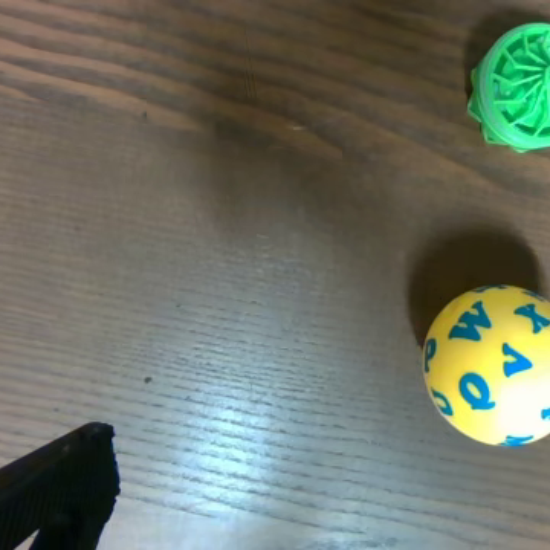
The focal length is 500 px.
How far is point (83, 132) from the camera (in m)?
0.216
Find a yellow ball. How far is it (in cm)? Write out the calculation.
Pixel: (503, 356)
Endpoints: (466, 292), (539, 437)
Span in pixels = √((539 − 466)² + (437 − 292)²) = 162 px
Actual span ≈ 6.1 cm
Distance = focal length × actual span / span in pixels = 500 × 6.1 / 162 = 18.8 cm
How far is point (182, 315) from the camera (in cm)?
22.8
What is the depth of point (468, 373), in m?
0.186
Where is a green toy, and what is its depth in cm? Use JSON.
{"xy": [533, 77], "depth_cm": 20.5}
